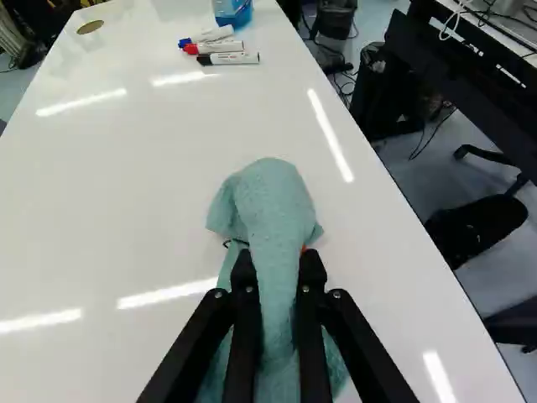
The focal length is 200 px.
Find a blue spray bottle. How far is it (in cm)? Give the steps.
Position in the image: (232, 11)
Edges: (214, 15), (251, 15)
Size in the image = 251 − 214 = 37 px
Real size ≈ 8.3 cm
Distance from the camera = focal length × real size ÷ size in the image = 200 × 8.3 ÷ 37 = 44.9 cm
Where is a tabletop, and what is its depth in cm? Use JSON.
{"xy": [126, 193], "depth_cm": 25.3}
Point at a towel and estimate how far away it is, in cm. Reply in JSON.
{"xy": [269, 202], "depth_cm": 14.8}
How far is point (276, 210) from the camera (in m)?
0.146
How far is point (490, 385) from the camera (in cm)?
15.3
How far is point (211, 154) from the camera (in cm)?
27.9
